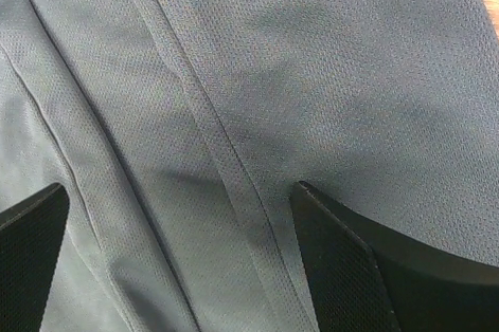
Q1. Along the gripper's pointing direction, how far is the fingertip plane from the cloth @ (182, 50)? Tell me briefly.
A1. 0.039 metres ahead.

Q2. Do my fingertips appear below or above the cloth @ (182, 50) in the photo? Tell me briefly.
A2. The fingertips appear below the cloth @ (182, 50) in the photo.

